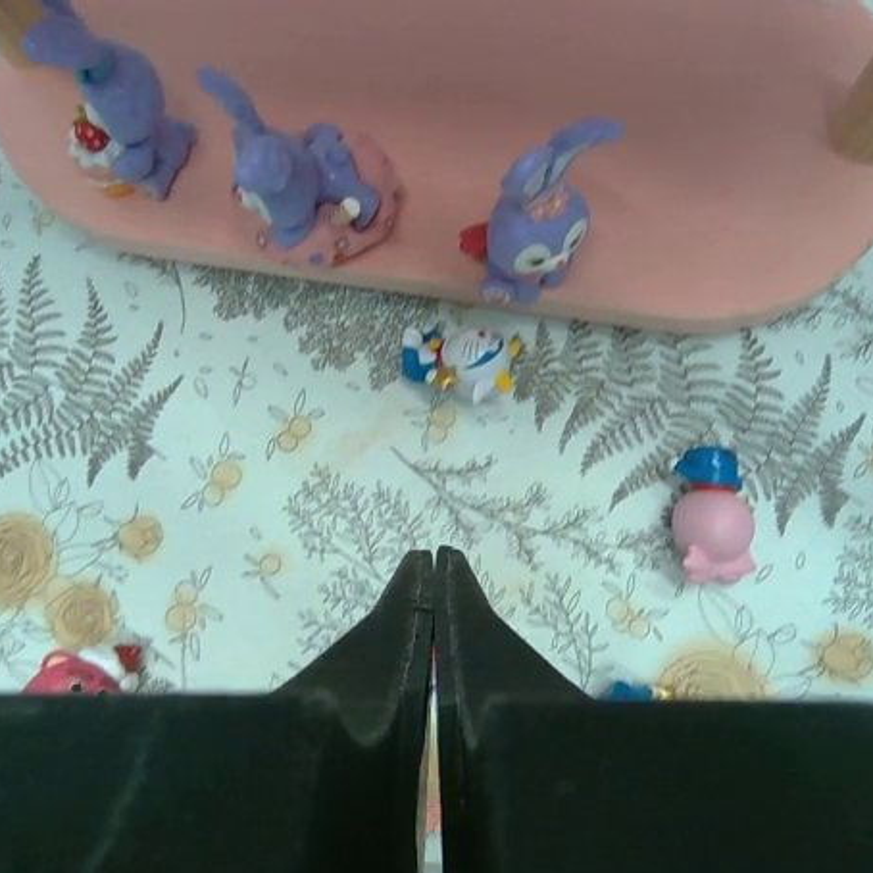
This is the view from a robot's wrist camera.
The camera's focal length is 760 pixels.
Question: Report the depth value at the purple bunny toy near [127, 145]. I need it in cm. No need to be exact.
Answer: roughly 29 cm

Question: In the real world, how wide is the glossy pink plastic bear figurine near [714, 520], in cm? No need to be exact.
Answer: roughly 3 cm

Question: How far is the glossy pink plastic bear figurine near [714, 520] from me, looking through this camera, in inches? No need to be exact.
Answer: roughly 11 in

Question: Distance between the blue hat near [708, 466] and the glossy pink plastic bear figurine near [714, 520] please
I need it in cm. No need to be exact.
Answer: roughly 2 cm

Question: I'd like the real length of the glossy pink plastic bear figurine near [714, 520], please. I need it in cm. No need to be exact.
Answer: roughly 5 cm

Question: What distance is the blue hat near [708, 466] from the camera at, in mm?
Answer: roughly 284 mm

